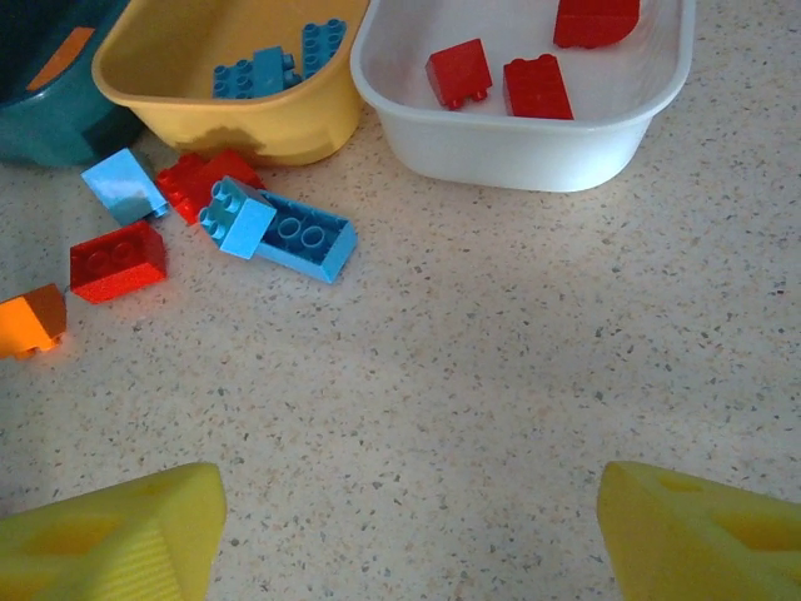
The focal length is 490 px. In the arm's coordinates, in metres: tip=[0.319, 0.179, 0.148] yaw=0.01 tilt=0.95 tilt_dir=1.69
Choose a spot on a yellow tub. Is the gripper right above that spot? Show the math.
Yellow tub: pixel (250, 130)
Where the gripper would land: (456, 527)
Gap right in the picture ≈ -0.101 m
Gap up in the picture ≈ 0.203 m
Picture right, in the arm's axes = (cos(yaw), sin(yaw)) = (cos(0.01), sin(0.01)) = (1.000, 0.010)
Picture up, in the arm's axes = (-sin(yaw), cos(yaw)) = (-0.010, 1.000)
Move = gap right × picture right + gap up × picture up = -0.101 × (1.000, 0.010) + 0.203 × (-0.010, 1.000) = (-0.103, 0.202) m
Goal = tip + move = (0.319, 0.179) + (-0.103, 0.202) = (0.216, 0.381) m
Distance to move = √((-0.103)² + 0.202²) = 0.227 m
Lined up (within 0.02 m)? 0.227 ≥ 0.02, so no
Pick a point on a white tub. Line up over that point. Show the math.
White tub: pixel (526, 157)
Where the gripper would land: (456, 527)
Gap right in the picture ≈ 0.047 m
Gap up in the picture ≈ 0.163 m
Picture right, in the arm's axes = (cos(yaw), sin(yaw)) = (cos(0.01), sin(0.01)) = (1.000, 0.010)
Picture up, in the arm's axes = (-sin(yaw), cos(yaw)) = (-0.010, 1.000)
Move = gap right × picture right + gap up × picture up = 0.047 × (1.000, 0.010) + 0.163 × (-0.010, 1.000) = (0.045, 0.163) m
Goal = tip + move = (0.319, 0.179) + (0.045, 0.163) = (0.364, 0.342) m
Distance to move = √(0.045² + 0.163²) = 0.169 m
Lined up before moving (within 0.02 m)? 0.169 ≥ 0.02, so no
